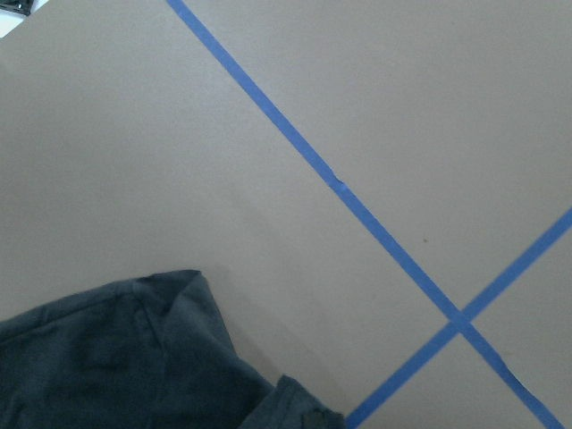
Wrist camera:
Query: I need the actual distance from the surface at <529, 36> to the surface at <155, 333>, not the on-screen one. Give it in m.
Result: 0.358 m.
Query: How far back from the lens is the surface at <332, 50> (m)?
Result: 0.324 m.
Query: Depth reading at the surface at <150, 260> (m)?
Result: 0.307 m.
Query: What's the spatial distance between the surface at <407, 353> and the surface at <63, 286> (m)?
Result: 0.254 m.
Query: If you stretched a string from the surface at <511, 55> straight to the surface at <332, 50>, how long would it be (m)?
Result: 0.138 m.
